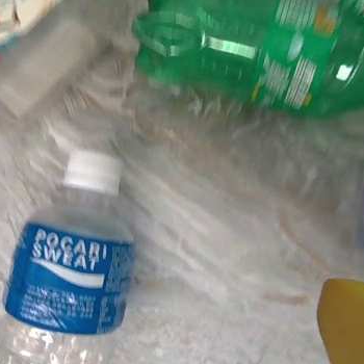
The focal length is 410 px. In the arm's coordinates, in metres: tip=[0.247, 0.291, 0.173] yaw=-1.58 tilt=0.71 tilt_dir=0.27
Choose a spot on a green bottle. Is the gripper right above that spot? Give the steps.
Green bottle: at (286, 50)
Spot straight below the gripper: (194, 267)
Gap right in the picture ~ 0.053 m
Gap up in the picture ~ 0.100 m
Picture right, in the arm's axes = (cos(yaw), sin(yaw)) = (cos(-1.58), sin(-1.58)) = (-0.009, -1.000)
Picture up, in the arm's axes = (-sin(yaw), cos(yaw)) = (1.000, -0.009)
Move = gap right * picture right + gap up * picture up = 0.053 * (-0.009, -1.000) + 0.100 * (1.000, -0.009) = (0.100, -0.054) m
New position = tip + move = (0.247, 0.291) + (0.100, -0.054) = (0.347, 0.237) m
Length of the move = sqrt(0.100**2 + (-0.054)**2) = 0.114 m
Lined up (within 0.02 m)? 0.114 >= 0.02, so no
